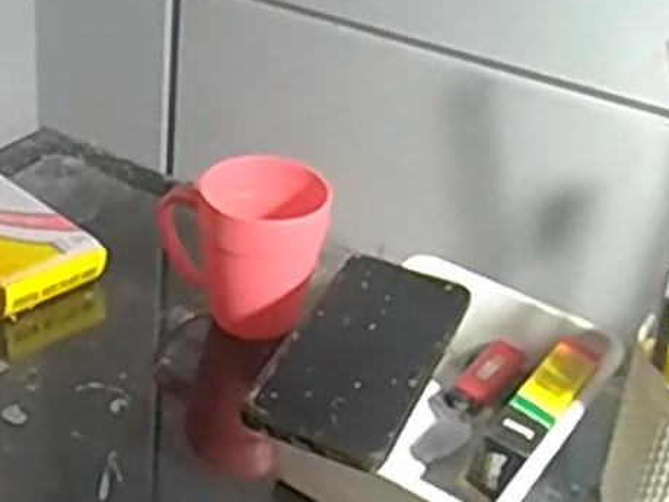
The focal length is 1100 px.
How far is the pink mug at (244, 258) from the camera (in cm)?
70.2
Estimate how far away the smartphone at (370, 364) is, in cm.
59.8
